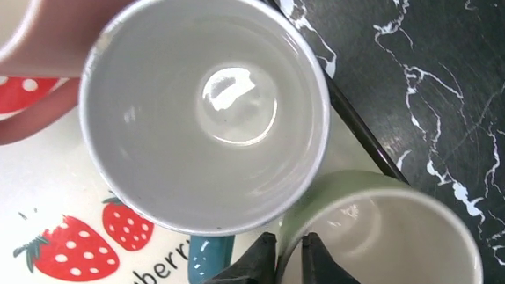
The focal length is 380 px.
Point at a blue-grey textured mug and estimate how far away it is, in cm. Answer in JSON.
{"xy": [203, 95], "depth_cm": 19.6}
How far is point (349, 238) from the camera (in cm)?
24.8
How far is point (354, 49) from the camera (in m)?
0.223
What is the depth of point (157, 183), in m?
0.143
